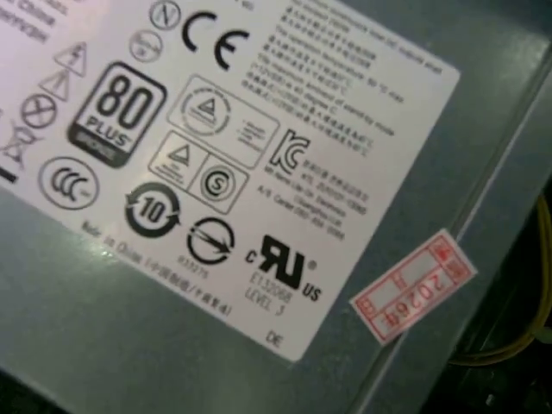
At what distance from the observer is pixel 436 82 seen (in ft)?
0.14

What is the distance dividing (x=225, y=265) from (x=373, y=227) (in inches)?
0.74

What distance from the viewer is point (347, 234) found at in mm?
42

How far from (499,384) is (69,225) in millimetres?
225

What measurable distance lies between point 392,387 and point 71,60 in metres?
0.06

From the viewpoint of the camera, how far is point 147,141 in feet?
0.14

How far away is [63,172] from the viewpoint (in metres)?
0.04

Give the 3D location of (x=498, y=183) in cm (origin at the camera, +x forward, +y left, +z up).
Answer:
(4.3, -2.8, 0.4)

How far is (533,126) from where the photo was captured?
0.04 m

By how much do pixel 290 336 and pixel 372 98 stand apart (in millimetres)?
32

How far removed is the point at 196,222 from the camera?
0.04 m

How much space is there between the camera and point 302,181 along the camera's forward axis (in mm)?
43

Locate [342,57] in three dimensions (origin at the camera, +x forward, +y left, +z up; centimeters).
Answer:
(4.4, -0.9, 2.0)

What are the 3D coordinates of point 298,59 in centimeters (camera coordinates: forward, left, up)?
(4.4, -0.3, 1.9)

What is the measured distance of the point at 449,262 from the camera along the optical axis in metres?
0.04

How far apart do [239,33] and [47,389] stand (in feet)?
0.17

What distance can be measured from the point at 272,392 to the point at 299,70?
0.133 feet

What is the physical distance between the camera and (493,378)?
18.5 centimetres
